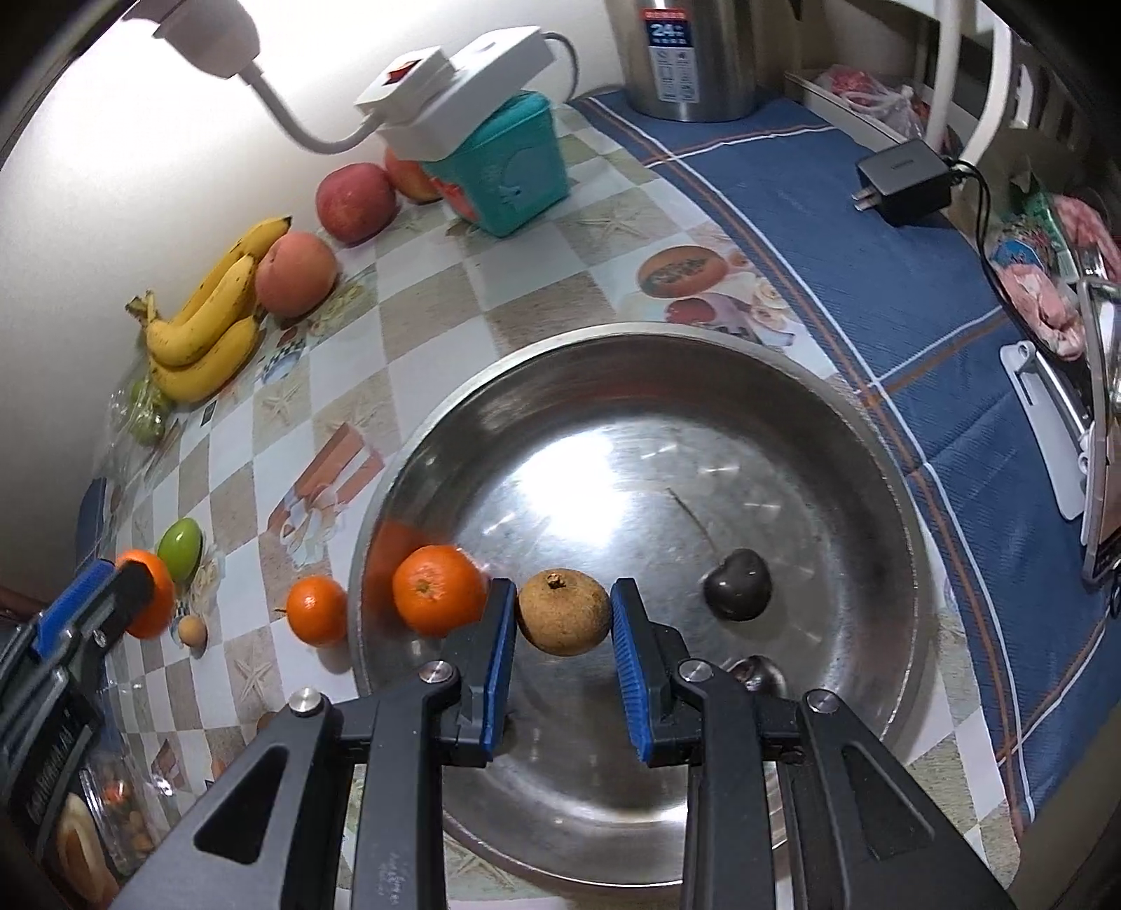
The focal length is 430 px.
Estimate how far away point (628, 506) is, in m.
0.182
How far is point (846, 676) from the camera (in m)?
0.130
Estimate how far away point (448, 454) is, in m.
0.188
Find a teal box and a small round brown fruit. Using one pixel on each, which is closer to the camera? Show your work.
Teal box: pixel (504, 175), depth ≈ 21.1 cm
Small round brown fruit: pixel (562, 605), depth ≈ 10.9 cm
Depths: 10.9 < 21.1
Closer to the camera: small round brown fruit
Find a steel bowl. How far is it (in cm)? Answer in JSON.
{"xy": [644, 450], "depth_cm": 18.7}
